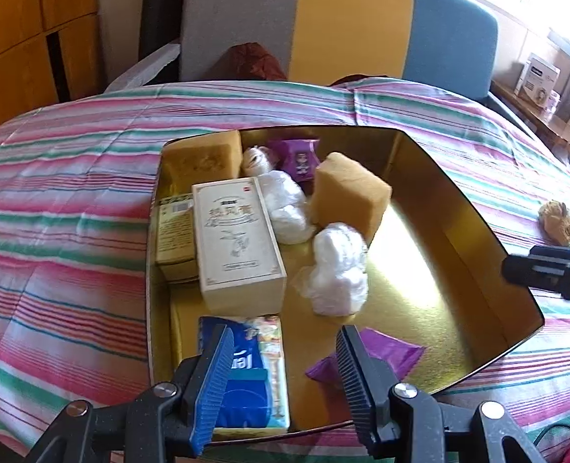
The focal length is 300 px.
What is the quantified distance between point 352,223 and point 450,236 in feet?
0.40

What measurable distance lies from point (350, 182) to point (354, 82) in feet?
1.44

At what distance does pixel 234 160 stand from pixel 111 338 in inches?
7.20

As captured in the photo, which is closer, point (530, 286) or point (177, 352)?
point (530, 286)

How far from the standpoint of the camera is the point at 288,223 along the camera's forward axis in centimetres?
23.7

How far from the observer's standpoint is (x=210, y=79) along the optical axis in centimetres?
91.0

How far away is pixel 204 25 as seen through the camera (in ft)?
2.65

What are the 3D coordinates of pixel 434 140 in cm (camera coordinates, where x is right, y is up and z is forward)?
(25.0, 15.7, 45.2)

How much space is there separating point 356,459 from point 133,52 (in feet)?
4.90

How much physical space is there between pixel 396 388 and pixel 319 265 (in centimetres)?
13.8

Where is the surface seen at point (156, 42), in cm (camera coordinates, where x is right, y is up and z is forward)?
(-45.7, 68.8, 87.0)

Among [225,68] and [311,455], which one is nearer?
[311,455]

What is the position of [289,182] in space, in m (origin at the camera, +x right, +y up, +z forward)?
(0.004, 0.042, 0.255)

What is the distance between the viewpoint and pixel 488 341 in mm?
207

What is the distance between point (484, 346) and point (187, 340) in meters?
0.24

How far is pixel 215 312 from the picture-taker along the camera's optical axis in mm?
184

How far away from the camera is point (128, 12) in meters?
0.93

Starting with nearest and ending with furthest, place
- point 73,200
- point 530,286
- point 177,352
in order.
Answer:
1. point 530,286
2. point 177,352
3. point 73,200

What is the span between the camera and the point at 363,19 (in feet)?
2.55

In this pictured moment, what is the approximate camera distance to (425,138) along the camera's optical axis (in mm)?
451

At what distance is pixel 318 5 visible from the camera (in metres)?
0.76

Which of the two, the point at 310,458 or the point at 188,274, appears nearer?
the point at 310,458

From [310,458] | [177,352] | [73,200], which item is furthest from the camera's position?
[73,200]
